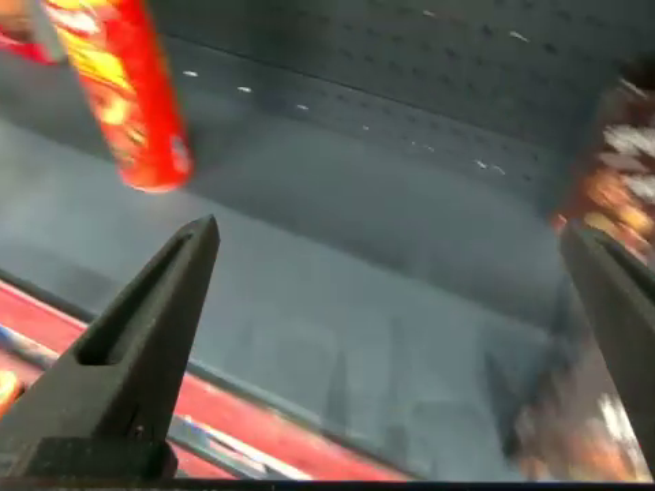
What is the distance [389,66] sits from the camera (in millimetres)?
454

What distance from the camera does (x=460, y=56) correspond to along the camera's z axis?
16.38 inches

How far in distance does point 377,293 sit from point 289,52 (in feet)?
0.98

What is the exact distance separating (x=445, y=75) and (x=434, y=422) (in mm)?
321

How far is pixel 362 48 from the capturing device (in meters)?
0.46

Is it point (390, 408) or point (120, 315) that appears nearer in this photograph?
point (120, 315)

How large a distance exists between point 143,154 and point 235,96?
0.522ft

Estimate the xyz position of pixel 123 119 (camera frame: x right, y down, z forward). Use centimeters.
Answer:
(-15.9, -9.9, 36.4)

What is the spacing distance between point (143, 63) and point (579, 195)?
0.37 meters

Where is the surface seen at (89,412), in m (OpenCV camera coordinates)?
(-0.035, 0.025, 0.069)

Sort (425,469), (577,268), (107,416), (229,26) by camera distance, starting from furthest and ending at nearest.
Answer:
(229,26)
(425,469)
(577,268)
(107,416)

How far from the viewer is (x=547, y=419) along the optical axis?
256mm

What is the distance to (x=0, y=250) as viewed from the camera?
0.38m

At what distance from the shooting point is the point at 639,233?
0.36m

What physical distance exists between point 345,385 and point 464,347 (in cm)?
9.4

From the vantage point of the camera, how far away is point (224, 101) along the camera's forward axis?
0.51 m

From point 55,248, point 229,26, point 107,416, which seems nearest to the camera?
point 107,416

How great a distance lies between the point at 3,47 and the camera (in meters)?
0.57

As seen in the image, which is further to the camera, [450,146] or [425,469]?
[450,146]

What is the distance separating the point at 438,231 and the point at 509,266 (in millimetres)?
69

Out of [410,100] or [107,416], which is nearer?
[107,416]

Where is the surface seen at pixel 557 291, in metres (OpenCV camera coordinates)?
(0.190, 0.038, 0.357)

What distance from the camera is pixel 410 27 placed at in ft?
1.37
